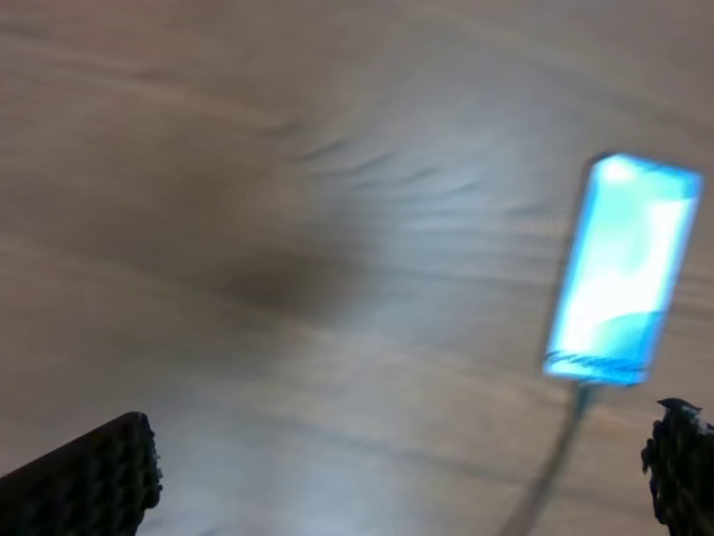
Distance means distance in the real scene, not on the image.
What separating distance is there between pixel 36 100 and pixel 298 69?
157 mm

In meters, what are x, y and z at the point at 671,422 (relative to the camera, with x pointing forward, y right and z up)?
(0.088, 0.060, -0.029)

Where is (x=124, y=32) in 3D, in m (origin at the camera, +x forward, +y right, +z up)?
(0.298, -0.139, 0.142)

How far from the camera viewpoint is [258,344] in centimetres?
32.8

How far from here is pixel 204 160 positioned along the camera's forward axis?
0.310 metres

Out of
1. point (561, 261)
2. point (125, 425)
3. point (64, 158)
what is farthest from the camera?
point (561, 261)

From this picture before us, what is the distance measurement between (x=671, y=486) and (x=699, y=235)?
320 millimetres

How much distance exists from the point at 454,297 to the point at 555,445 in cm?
14.0

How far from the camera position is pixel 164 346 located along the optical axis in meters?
0.324

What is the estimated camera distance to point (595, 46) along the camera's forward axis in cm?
31.3

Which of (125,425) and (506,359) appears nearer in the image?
(125,425)

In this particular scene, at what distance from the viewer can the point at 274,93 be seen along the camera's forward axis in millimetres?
307

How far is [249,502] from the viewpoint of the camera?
34.2cm

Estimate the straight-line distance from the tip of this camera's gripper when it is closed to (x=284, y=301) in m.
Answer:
0.236

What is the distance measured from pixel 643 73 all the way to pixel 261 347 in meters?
0.320

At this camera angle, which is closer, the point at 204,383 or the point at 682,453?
the point at 682,453

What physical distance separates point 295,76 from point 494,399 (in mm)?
258

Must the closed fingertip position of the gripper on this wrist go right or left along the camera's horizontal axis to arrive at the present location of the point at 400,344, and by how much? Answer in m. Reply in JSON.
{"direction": "right", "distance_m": 0.025}

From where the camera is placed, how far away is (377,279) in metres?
0.326

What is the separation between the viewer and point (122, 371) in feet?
1.066

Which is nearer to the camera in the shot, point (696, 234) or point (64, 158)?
point (64, 158)

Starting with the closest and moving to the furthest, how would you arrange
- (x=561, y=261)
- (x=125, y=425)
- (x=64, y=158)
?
(x=125, y=425)
(x=64, y=158)
(x=561, y=261)

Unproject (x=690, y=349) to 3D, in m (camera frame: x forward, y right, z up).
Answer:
(0.346, 0.253, -0.061)

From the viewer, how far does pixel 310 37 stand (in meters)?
0.303

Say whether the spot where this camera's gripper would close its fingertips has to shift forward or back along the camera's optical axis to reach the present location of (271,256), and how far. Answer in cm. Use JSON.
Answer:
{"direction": "forward", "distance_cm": 22.5}

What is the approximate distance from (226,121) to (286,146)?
3.9 centimetres

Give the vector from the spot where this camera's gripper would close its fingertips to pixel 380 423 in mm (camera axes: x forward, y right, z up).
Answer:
(245, 11, -76)
